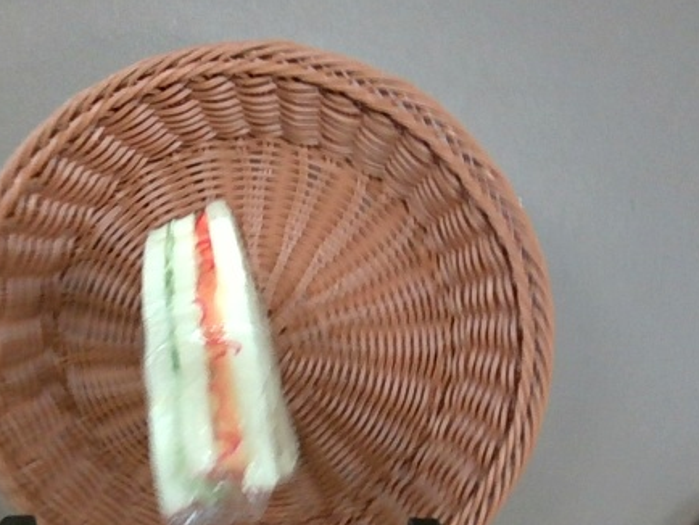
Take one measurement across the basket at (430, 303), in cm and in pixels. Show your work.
Real span ≈ 28.6 cm
Opposite edges: (10, 500), (494, 167)
Span in the image = √((494 − 10)² + (500 − 167)²) = 587 px
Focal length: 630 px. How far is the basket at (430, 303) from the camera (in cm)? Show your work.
Depth = focal length × real span ÷ span in the image = 630 × 28.6 ÷ 587 = 30.7 cm
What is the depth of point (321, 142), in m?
0.321
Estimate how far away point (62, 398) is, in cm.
34.7
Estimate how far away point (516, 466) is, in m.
0.305
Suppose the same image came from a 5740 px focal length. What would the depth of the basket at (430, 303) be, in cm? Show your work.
Depth = focal length × real span ÷ span in the image = 5740 × 28.6 ÷ 587 = 279.7 cm
